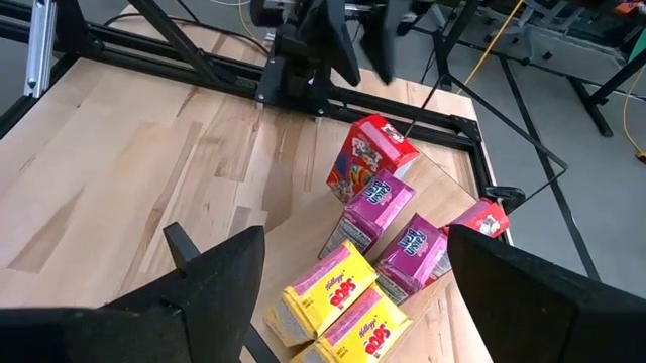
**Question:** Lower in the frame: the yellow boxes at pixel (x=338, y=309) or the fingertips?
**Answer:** The yellow boxes at pixel (x=338, y=309)

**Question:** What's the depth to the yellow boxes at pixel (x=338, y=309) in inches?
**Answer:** Approximately 9 inches

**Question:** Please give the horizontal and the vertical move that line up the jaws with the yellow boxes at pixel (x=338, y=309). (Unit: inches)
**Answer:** 0 inches to the left and 5 inches down

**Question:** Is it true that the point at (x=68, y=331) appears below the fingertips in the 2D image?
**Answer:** Yes

